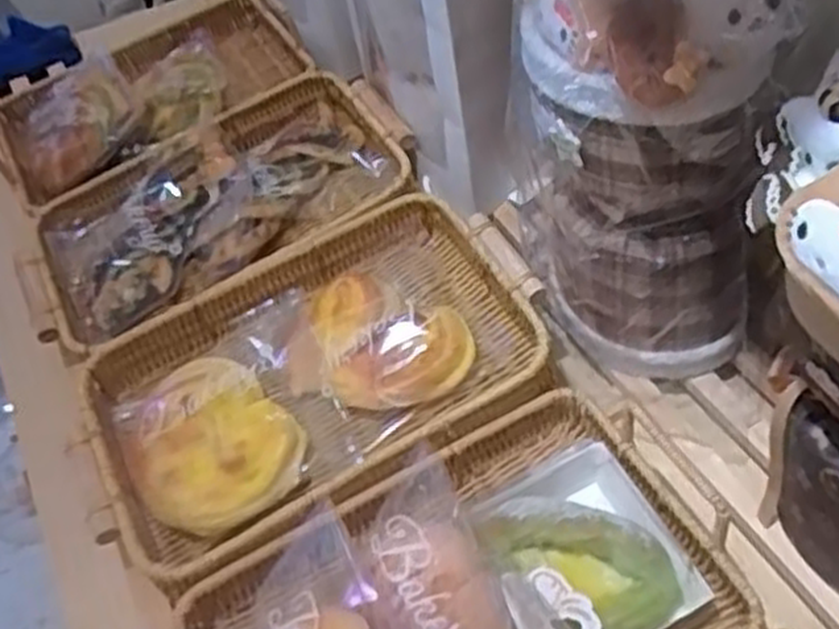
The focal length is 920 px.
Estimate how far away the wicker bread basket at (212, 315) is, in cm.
65.3
